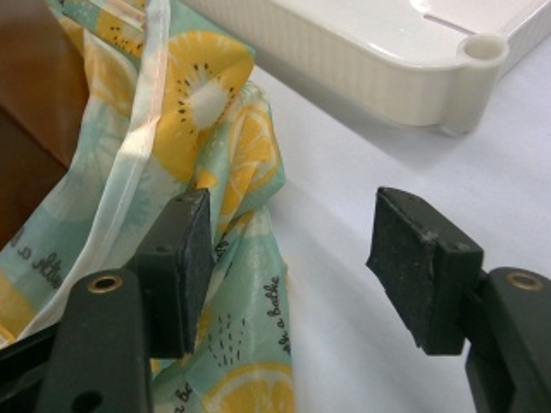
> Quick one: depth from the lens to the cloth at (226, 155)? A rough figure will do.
12 centimeters.
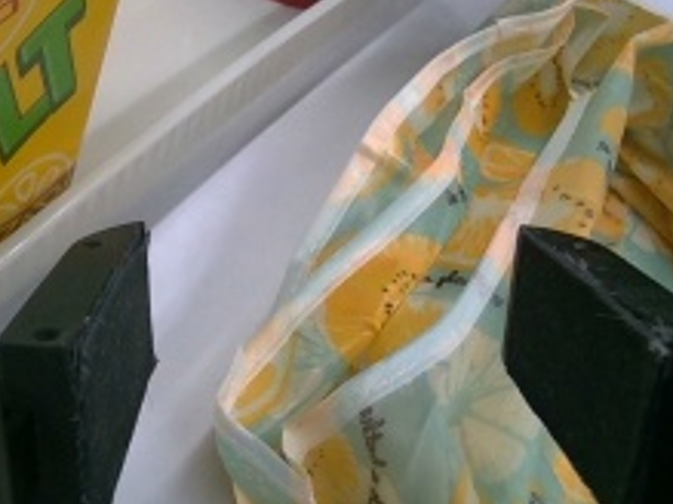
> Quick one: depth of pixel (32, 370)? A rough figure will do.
7 centimeters.
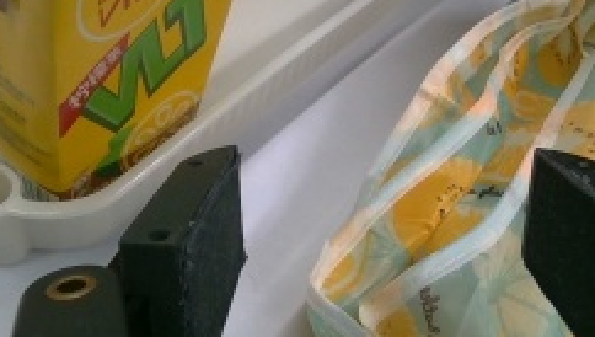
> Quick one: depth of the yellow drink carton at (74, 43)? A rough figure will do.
12 centimeters.
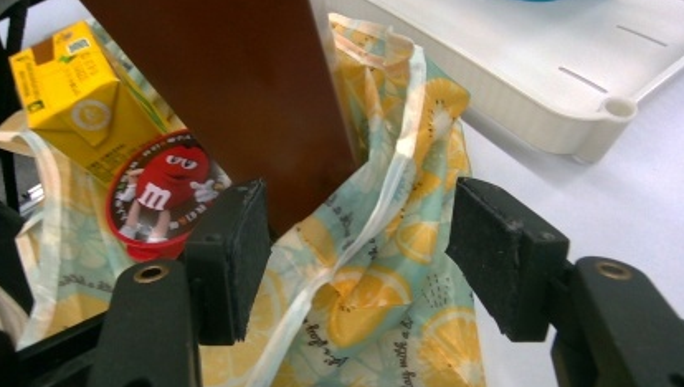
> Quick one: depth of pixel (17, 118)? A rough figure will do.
24 centimeters.
